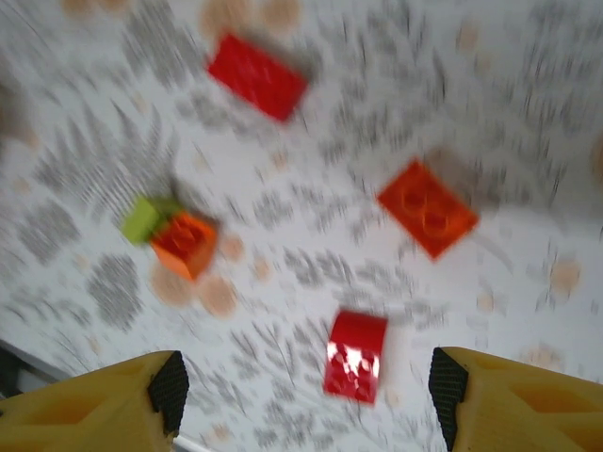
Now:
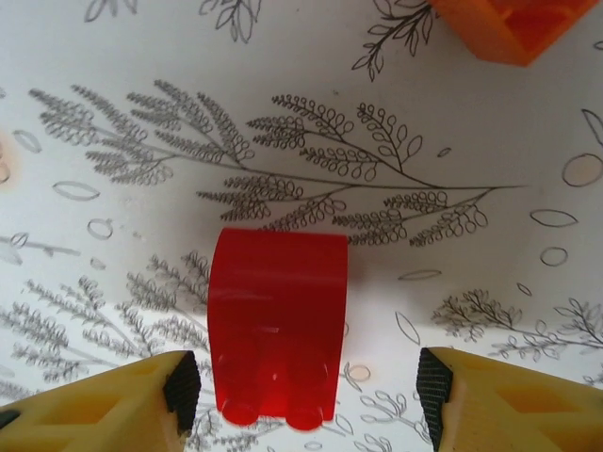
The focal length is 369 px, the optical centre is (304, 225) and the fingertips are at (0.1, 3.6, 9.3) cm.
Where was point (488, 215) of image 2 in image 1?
[447, 320]
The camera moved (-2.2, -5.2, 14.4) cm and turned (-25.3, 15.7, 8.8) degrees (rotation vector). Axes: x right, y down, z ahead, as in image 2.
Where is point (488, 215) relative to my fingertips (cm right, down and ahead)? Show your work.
Match in image 1: (447, 320)
Lens distortion: small
Without the rotation = (447, 320) rotated by (25.3, -15.7, -8.8) degrees = (338, 139)
Disparity in x = 338 - 488 = -150 px
Pixels from centre = 338 - 304 = 34 px
Depth = (focal length * move right - pixels from centre * move ahead) / disparity = (369 * (-2.2) - 34 * 14.4) / (-150) = (-811.8 - 489.6) / (-150) = -1301.4 / (-150) = 8.7 cm
Right of the camera = (x - centre x) * depth / focal length = (488 - 304) * 8.7 / 369 = 4.3 cm
Down from the camera = (y - centre y) * depth / focal length = (215 - 225) * 8.7 / 369 = -0.2 cm
Offset = (right, down, depth) - fingertips = (4.3, -0.2, 8.7) - (0.1, 3.6, 9.3) = (4.2, -3.8, -0.6) cm
Would the fingertips close on that exact spot? no
